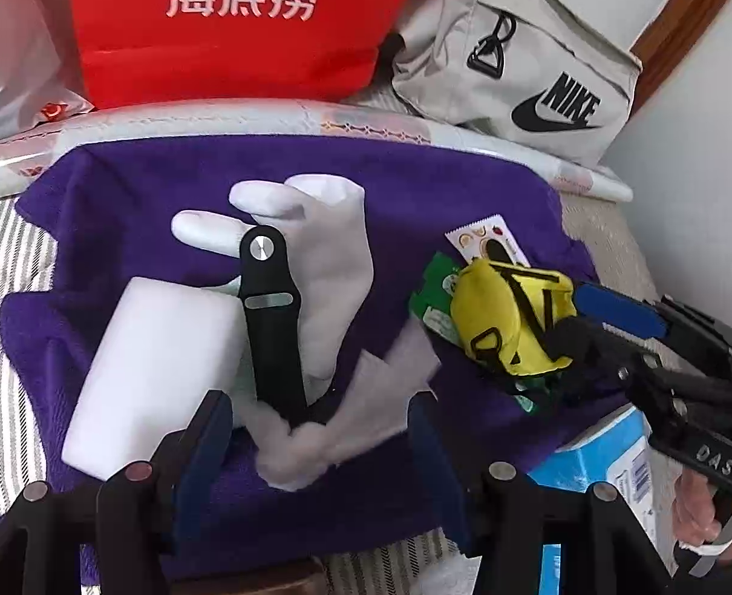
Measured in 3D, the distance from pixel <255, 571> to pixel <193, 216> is 0.15 m.
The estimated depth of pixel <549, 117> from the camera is 0.30 m.
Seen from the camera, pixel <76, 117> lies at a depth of 0.16 m.
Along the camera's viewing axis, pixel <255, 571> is 0.10 m out.
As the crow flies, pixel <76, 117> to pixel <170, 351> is 0.17 m.
